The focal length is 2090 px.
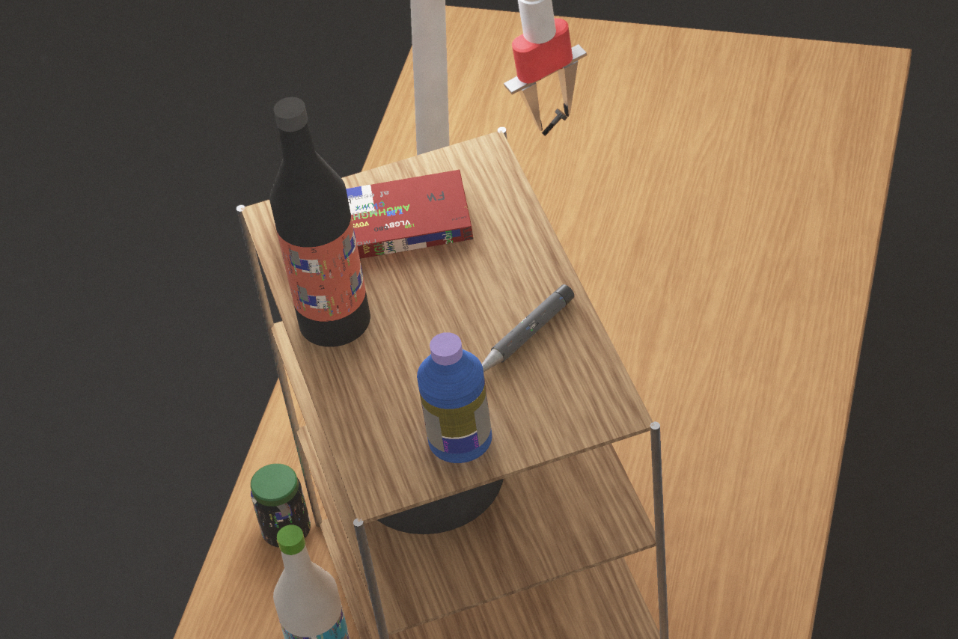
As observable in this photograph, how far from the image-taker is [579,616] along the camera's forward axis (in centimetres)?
238.9

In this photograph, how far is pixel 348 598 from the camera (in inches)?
105.18

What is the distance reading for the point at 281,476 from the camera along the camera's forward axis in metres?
2.685

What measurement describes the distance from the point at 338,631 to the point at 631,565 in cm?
40.9

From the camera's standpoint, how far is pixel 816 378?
2.850 m

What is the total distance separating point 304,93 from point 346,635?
7.203 feet

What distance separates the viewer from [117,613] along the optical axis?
12.008 feet

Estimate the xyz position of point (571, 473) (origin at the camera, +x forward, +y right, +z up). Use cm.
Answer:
(228.0, 10.1, -16.8)

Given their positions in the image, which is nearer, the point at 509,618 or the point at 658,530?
the point at 658,530

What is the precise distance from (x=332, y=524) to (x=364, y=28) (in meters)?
2.324

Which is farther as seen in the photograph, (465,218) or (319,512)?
(319,512)

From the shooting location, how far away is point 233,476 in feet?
12.599

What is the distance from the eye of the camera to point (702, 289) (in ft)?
9.764

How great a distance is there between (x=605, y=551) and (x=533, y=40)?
82.5cm

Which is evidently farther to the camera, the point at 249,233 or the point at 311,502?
the point at 311,502

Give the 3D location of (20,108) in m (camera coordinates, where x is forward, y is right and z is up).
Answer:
(4.576, -1.002, 0.461)

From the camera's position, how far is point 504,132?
7.758 ft

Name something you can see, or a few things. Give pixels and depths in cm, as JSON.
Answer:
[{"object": "jar", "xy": [278, 501], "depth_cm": 266.5}]
